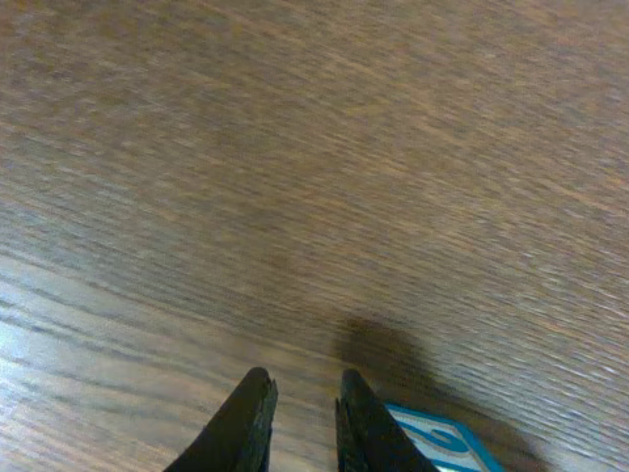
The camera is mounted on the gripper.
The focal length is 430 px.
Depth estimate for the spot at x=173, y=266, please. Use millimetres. 116 mm.
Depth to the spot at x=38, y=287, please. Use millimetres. 116 mm.
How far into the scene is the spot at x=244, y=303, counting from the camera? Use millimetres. 117 mm.
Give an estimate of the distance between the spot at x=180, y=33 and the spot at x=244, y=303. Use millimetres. 77 mm.
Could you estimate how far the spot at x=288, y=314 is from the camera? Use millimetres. 117 mm.
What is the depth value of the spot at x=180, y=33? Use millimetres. 116 mm.
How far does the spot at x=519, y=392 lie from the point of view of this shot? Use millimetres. 119 mm.
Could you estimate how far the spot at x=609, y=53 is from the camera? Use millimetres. 119 mm.
